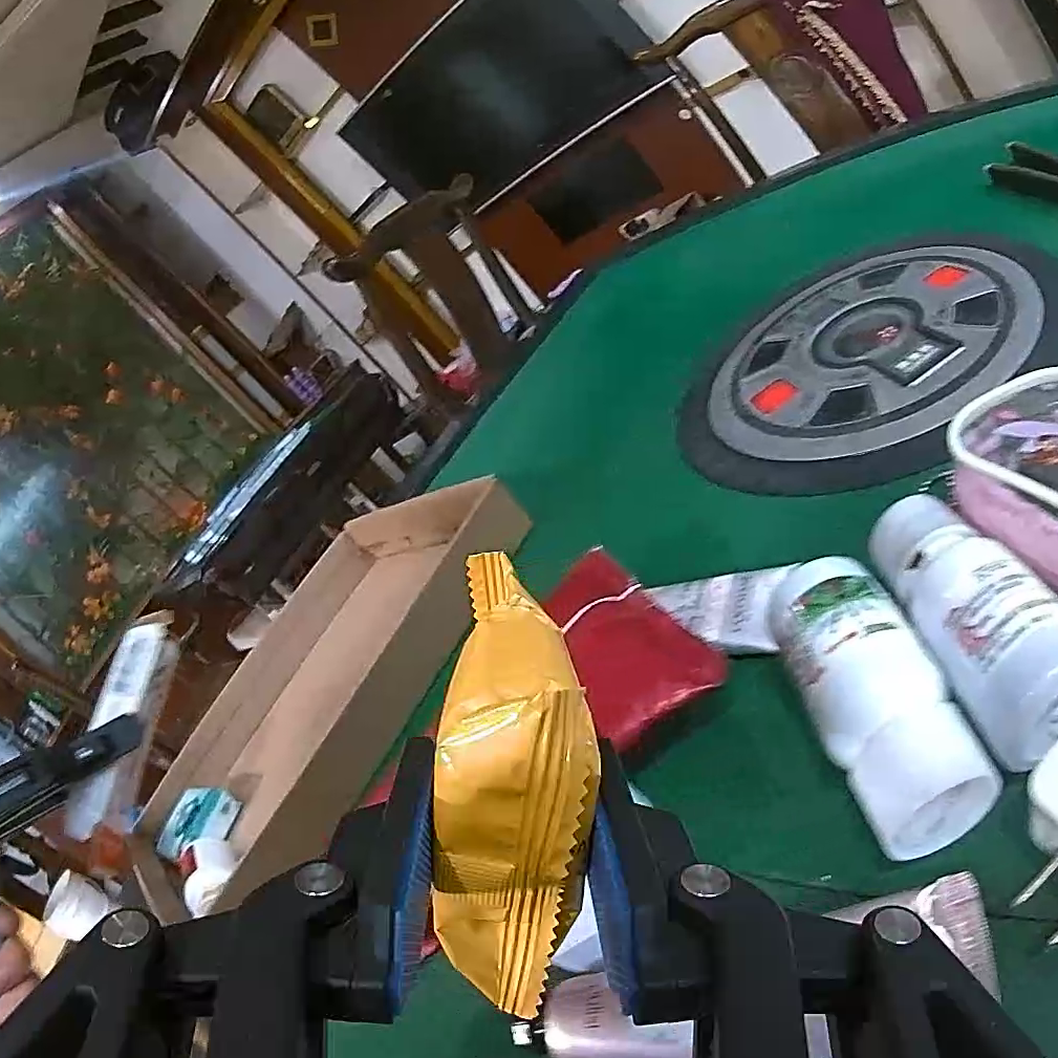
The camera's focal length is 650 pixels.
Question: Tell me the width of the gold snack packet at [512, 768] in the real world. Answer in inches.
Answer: 1.0 in

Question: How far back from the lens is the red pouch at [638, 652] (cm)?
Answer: 19.6 cm

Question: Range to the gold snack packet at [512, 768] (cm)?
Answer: 9.5 cm

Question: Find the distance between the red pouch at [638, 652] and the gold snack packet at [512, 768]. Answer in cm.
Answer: 10.9 cm

